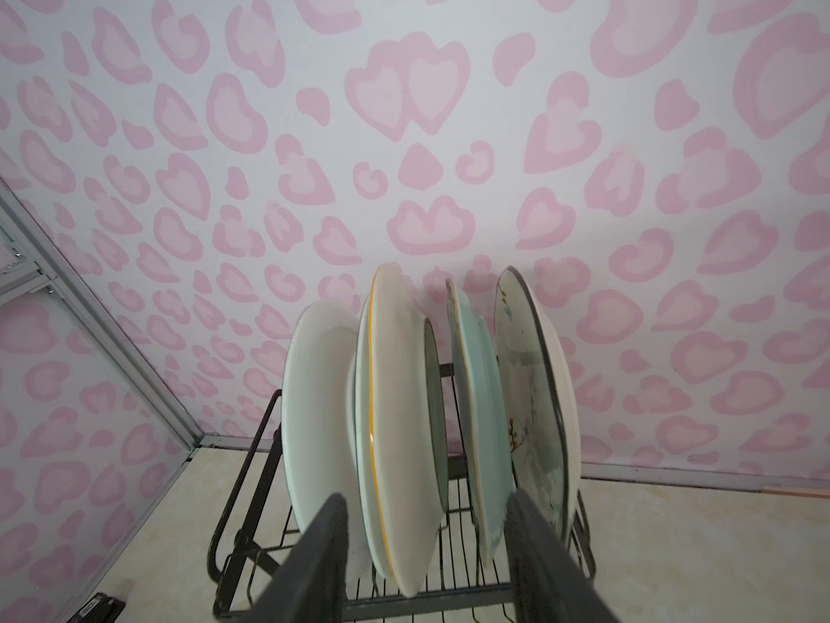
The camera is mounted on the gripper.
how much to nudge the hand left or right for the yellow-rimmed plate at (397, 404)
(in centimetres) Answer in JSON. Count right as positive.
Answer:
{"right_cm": -1.2}
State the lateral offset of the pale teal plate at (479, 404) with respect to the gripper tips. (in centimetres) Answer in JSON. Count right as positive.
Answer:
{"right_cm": 3.1}
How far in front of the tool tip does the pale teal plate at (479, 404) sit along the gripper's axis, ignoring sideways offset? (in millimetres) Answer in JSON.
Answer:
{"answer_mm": 83}
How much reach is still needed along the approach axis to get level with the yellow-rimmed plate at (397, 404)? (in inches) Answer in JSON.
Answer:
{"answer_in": 3.2}
